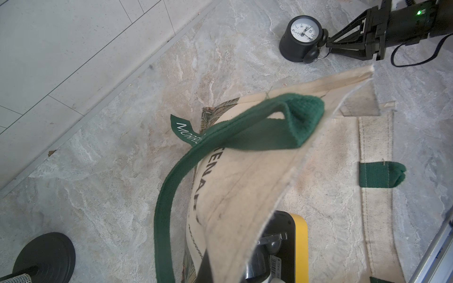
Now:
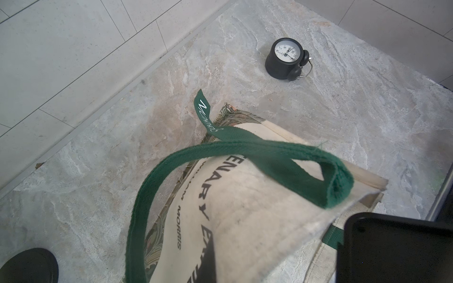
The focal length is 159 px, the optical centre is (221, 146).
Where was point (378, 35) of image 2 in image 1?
hidden
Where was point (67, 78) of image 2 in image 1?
[74, 63]
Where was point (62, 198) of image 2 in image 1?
[75, 184]
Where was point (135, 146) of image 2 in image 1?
[145, 133]
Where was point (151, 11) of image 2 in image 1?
out of view
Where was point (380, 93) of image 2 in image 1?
[406, 75]
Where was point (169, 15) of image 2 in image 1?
out of view
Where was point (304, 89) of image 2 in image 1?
[322, 72]
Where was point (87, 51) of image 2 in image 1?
[93, 34]
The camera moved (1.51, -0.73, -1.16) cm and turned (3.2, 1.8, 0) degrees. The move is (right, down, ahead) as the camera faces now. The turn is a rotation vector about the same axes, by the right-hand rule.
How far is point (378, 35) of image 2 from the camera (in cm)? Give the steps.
Match in image 1: hidden, so can't triangulate
Depth ≈ 46.4 cm
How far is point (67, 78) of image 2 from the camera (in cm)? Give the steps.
Match in image 1: (74, 63)
Lens distortion: small
Without the rotation = (74, 63) rotated by (-3.2, -1.8, 0) degrees = (69, 72)
Disparity in y = 72 − 78 = -6 px, too small to triangulate
Depth ≈ 36.9 cm
